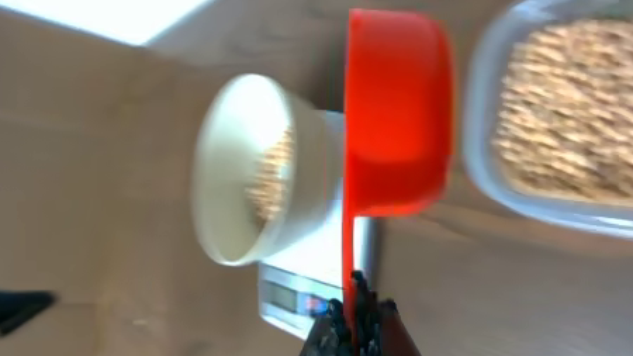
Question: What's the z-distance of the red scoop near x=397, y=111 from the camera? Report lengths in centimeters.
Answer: 11.0 centimeters

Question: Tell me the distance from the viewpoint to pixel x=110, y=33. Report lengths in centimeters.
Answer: 103.1 centimeters

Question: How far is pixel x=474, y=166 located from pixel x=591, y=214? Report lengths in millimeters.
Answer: 65 millimeters

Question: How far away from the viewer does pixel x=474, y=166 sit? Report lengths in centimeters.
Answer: 24.8 centimeters

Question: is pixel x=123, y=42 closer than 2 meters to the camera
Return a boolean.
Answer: true

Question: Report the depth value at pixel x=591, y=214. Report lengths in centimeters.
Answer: 19.9 centimeters

